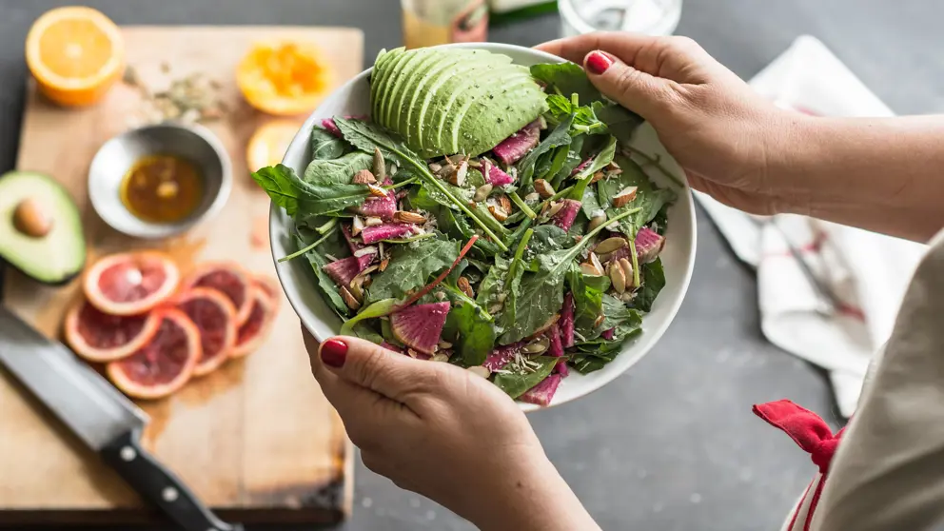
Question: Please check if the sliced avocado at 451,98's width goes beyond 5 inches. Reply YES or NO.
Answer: NO

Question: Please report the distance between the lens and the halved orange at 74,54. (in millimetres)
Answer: Estimated at 872 millimetres.

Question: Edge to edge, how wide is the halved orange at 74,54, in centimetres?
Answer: Just about 7.6 centimetres.

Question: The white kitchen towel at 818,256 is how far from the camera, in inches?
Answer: 34.1 inches from the camera.

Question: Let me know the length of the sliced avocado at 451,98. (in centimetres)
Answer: Looks like 9.6 centimetres.

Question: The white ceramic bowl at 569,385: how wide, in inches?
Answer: 9.1 inches, roughly.

